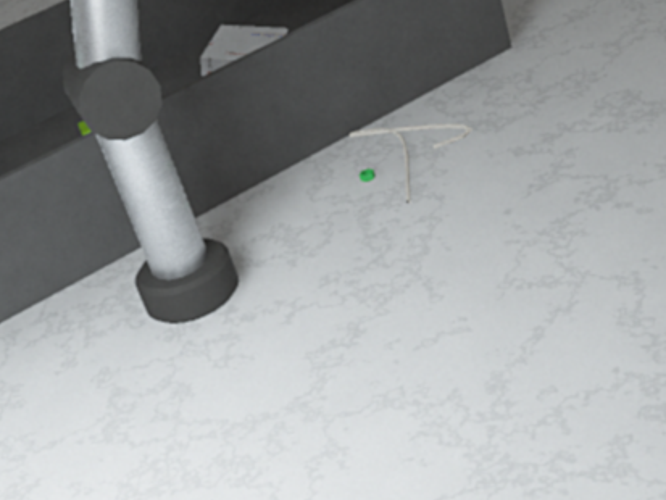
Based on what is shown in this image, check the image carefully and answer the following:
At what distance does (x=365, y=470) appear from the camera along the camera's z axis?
0.84m

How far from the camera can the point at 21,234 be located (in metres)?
1.12

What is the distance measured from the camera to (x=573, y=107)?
1187 millimetres

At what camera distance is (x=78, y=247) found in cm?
115.4

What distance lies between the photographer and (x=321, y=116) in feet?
4.07

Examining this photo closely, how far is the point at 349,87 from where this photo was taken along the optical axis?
1247mm

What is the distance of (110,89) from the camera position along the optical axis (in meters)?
0.95

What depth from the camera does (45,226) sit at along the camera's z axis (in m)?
1.13
